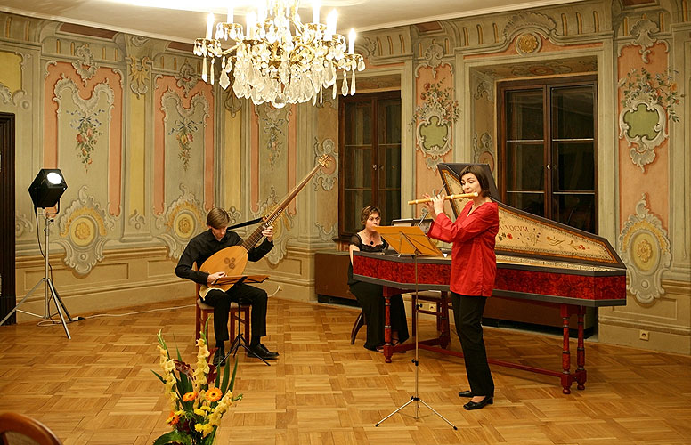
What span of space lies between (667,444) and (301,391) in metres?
2.24

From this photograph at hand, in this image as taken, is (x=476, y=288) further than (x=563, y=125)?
No

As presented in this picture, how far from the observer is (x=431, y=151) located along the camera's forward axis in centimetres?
716

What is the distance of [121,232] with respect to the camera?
7.95 meters

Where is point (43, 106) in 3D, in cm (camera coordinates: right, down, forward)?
(-312, -120, 715)

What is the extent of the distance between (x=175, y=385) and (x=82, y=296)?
5614 mm

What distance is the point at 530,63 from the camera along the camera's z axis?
6.54 meters

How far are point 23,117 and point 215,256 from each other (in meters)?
3.00

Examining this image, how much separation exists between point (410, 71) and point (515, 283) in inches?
129

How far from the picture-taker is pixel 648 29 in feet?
19.0

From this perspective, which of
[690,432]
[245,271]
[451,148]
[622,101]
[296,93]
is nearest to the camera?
[690,432]

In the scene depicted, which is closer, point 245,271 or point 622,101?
point 622,101

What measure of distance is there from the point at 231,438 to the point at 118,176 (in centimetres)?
486

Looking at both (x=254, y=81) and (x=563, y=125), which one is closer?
(x=254, y=81)

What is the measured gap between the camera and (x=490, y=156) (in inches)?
282

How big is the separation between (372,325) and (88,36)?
446 centimetres

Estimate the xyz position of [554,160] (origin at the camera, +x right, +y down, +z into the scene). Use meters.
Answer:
(2.05, -0.61, 6.80)

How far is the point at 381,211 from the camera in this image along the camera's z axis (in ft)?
26.1

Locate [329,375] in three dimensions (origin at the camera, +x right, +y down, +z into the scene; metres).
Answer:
(-0.12, 1.12, 5.07)

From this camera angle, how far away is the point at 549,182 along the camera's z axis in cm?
678

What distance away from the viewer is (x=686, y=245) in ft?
18.7

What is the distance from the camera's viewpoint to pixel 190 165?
8594 millimetres

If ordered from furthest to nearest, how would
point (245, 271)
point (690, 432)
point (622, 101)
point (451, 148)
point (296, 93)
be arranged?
point (245, 271) → point (451, 148) → point (622, 101) → point (296, 93) → point (690, 432)
